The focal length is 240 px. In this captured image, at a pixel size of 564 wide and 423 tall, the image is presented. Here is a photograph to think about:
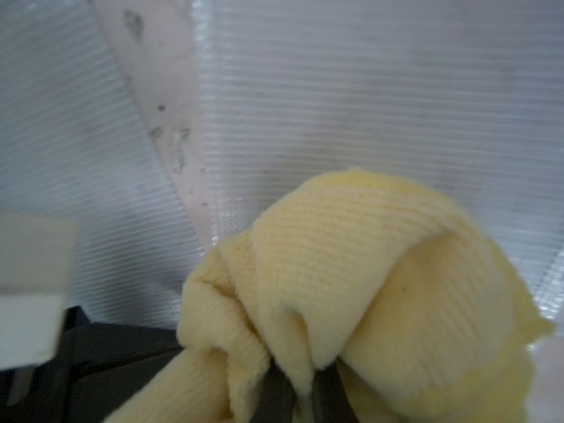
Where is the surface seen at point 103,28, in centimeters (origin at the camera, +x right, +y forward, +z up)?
(-7.4, 10.3, 7.1)

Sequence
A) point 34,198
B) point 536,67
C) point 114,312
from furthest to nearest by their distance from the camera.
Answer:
point 114,312
point 34,198
point 536,67

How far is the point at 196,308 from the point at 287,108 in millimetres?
81

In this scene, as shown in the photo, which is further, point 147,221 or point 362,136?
point 147,221

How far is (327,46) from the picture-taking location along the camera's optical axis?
0.294ft

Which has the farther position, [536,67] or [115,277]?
[115,277]

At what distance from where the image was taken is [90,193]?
13.5 centimetres

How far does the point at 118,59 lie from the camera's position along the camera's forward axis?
0.107m

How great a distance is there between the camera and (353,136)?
100 millimetres

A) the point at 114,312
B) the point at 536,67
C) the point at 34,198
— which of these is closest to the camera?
the point at 536,67

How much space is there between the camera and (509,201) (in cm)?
9.7

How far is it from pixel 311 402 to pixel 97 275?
15.5 centimetres

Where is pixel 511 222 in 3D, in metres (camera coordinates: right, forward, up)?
(0.104, 0.100, -0.005)

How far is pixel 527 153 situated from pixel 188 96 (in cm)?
14.4

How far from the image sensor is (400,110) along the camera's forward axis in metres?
0.093

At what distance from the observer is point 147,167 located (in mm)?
124

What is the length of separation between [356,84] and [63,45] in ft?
0.416

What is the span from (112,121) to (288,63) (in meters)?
0.087

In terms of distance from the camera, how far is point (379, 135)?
0.098 m

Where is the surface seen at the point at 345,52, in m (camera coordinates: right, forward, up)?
(0.025, 0.089, 0.057)

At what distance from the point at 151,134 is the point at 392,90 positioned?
10.9cm

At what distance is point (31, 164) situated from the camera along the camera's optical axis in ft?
0.441

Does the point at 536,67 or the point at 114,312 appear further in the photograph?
the point at 114,312
